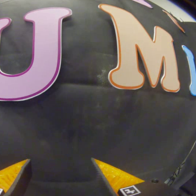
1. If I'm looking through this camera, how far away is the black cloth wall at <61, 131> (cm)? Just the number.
27.9
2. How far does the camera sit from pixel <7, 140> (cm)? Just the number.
24.5
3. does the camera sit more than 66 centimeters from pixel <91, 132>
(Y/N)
N
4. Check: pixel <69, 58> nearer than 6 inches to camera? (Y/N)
N
